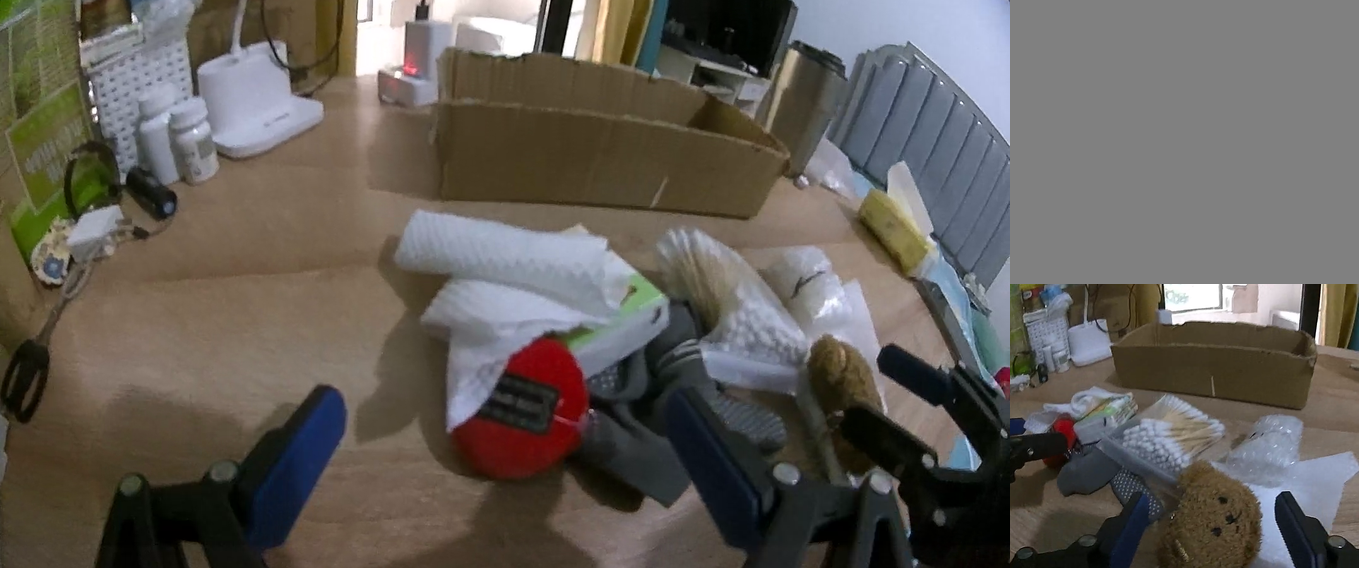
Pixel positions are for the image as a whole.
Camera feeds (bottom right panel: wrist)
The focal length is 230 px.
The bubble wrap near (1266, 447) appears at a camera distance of 6.1 in.
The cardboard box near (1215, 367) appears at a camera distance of 9.8 in.
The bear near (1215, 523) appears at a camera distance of 4.4 in.
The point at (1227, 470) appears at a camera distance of 6.3 in.
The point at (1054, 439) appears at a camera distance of 6.3 in.
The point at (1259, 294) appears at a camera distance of 85.4 in.
